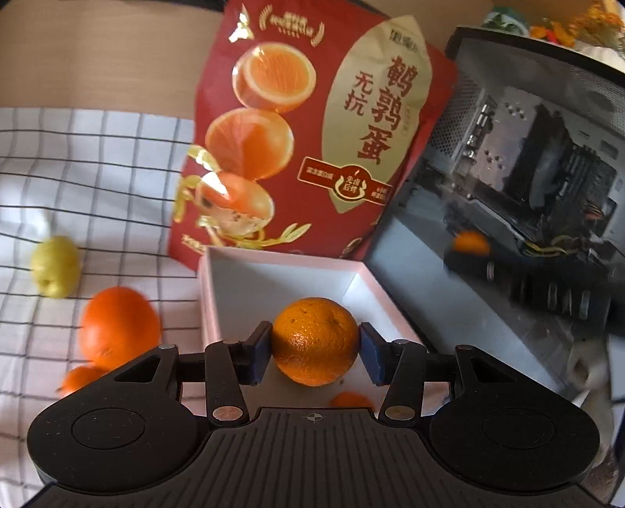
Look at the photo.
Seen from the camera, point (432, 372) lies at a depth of 8.8 cm.
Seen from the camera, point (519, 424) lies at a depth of 4.7 cm.
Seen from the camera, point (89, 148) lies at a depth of 25.6 cm.
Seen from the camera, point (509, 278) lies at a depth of 26.5 cm.
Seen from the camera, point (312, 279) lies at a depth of 34.8 cm.
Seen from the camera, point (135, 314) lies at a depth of 18.1 cm.
